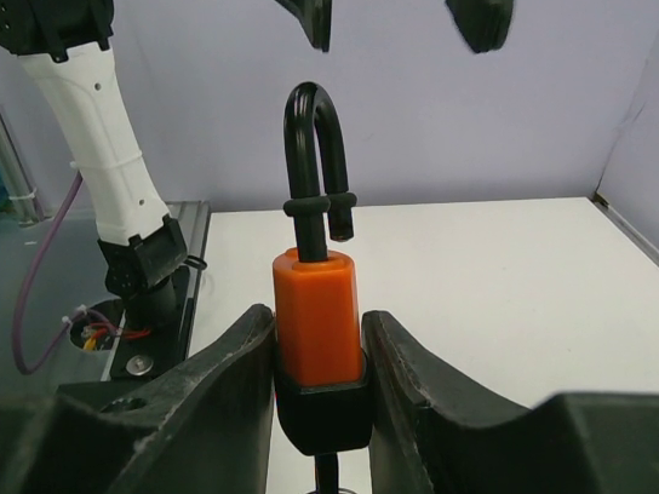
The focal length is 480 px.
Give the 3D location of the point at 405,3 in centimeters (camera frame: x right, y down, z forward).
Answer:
(11.1, -35.9, 70.2)

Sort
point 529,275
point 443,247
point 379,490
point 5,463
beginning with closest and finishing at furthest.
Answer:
point 5,463
point 379,490
point 529,275
point 443,247

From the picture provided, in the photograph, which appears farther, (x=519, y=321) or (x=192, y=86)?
(x=192, y=86)

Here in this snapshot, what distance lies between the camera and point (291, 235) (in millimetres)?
784

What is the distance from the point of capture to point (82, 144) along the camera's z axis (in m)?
0.449

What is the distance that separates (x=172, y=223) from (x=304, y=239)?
46.9 centimetres

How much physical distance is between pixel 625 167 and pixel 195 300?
778 millimetres

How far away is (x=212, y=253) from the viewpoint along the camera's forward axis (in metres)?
0.742

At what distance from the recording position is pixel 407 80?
77.1 centimetres

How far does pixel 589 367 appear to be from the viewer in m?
0.570

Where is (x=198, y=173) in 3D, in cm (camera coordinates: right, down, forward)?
(-23.0, -12.8, 83.5)

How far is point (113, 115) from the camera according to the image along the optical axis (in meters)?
0.453

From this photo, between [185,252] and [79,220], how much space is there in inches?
13.83

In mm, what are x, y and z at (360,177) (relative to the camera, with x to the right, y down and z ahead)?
(56, -126, 868)

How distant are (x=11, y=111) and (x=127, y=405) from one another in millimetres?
821

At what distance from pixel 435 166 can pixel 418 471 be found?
84.9 cm

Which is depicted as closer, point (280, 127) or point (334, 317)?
point (334, 317)

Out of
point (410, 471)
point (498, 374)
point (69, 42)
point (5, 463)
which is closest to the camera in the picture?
point (5, 463)

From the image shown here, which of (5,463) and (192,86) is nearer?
(5,463)

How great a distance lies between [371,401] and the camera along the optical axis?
0.109 meters

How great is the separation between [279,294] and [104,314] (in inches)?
23.45

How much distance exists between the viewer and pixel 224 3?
2.230ft

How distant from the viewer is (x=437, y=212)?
853 millimetres
